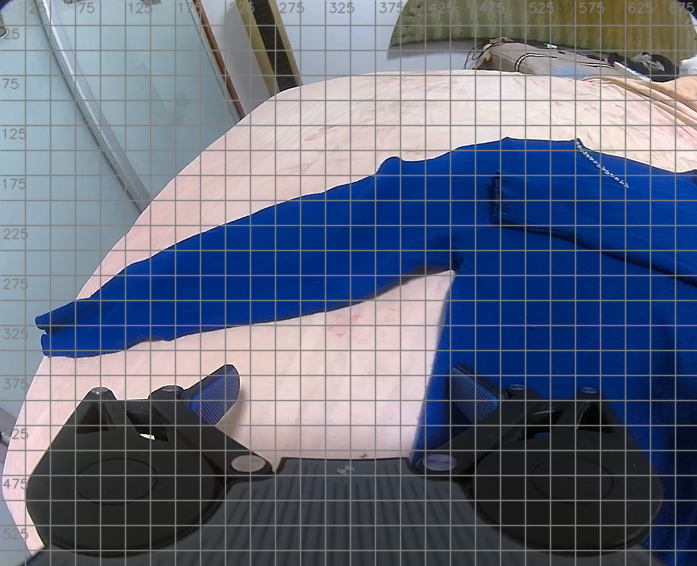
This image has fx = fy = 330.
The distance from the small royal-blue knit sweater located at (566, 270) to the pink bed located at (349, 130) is 30.7 cm.
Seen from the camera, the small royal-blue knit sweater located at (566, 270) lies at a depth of 17.3 cm.
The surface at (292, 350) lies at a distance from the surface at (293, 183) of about 19.2 cm.
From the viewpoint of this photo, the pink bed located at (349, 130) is 37.7 cm away.
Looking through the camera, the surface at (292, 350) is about 18.5 cm away.
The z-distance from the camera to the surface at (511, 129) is 30.9 cm.
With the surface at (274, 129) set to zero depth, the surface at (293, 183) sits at -13.3 cm.
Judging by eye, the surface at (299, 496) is 5.1 cm from the camera.
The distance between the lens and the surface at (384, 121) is 37.7 cm.
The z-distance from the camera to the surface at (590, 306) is 15.2 cm.
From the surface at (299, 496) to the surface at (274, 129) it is 49.4 cm.
